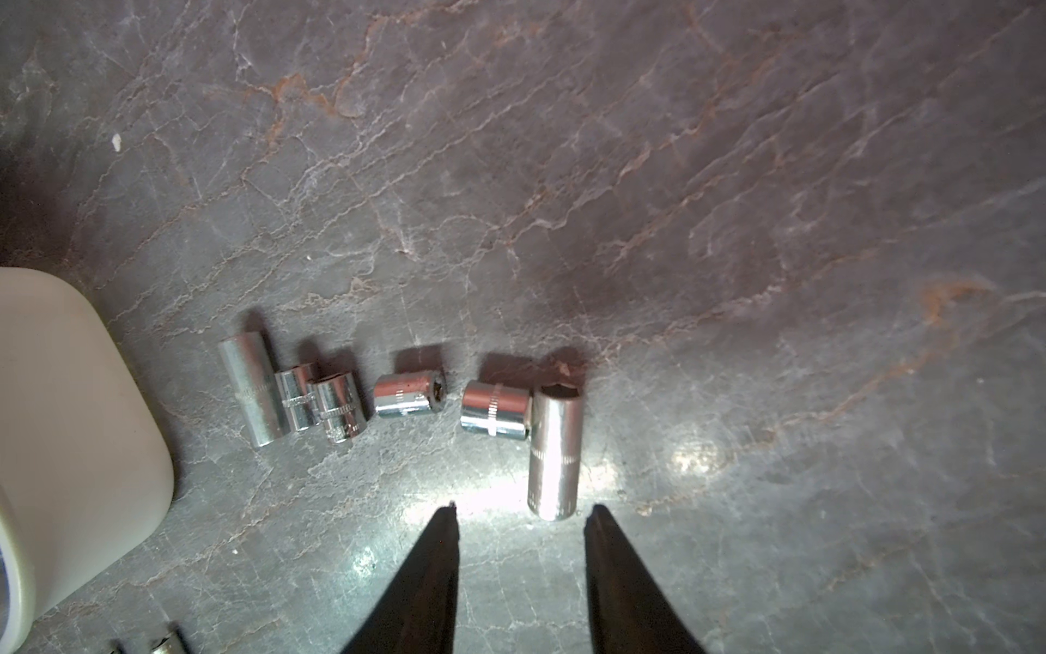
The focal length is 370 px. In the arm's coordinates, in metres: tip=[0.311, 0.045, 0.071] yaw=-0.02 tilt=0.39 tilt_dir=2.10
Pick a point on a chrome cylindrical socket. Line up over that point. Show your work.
Chrome cylindrical socket: pixel (557, 400)
Spot straight below the gripper: (543, 450)
Error right in the image ~ 0.005 m
Error up in the image ~ 0.018 m
Image right, in the arm's axes = (cos(yaw), sin(yaw)) = (cos(-0.02), sin(-0.02)) = (1.000, -0.020)
Image up, in the arm's axes = (-sin(yaw), cos(yaw)) = (0.020, 1.000)
Move = error right * image right + error up * image up = 0.005 * (1.000, -0.020) + 0.018 * (0.020, 1.000) = (0.005, 0.018) m
New position = tip + move = (0.311, 0.045) + (0.005, 0.018) = (0.316, 0.063) m
Length of the move = sqrt(0.005**2 + 0.018**2) = 0.019 m
Already lined up (within 0.02 m)? 0.019 < 0.02, so yes
